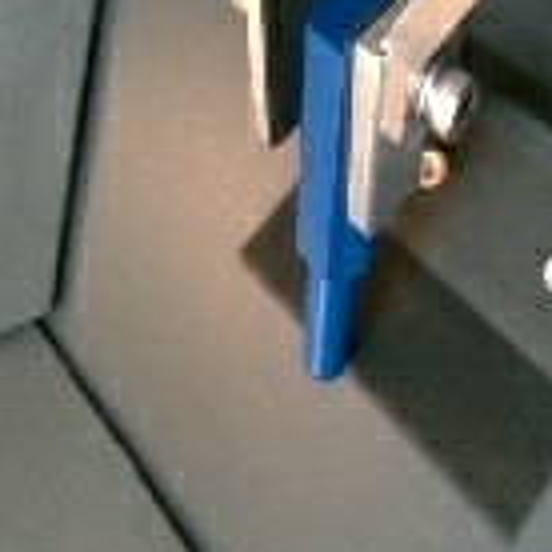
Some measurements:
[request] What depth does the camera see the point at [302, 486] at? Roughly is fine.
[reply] It's 0.28 m away.
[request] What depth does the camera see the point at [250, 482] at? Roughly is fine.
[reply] It's 0.30 m away.
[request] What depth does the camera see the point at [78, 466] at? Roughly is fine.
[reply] It's 0.36 m away.
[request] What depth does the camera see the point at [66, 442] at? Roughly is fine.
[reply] It's 0.37 m away.
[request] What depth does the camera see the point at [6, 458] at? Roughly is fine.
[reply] It's 0.38 m away.
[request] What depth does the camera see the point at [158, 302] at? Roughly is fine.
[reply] It's 0.33 m away.
